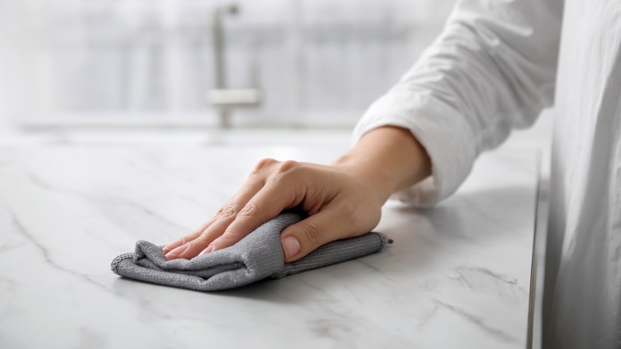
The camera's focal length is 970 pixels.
Now determine: the kitchen faucet @ (220, 84) or the gray cloth @ (240, 258), which is farther from the camera?
The kitchen faucet.
closer to camera: point (505, 100) or point (194, 55)?
Point (505, 100).
What's the 3D distance the gray cloth @ (240, 258) to point (505, 100) (m)?
~0.437 m.
what is distance of point (75, 291) to the camera
Report lengths in m.
~0.710 m.
Given 1 m, is point (210, 268) nearer the camera than that?
Yes.
Please compute the straight-line distance between point (210, 268) and the kitchen faucet @ (220, 84). Report lengths in m.
~1.236 m.
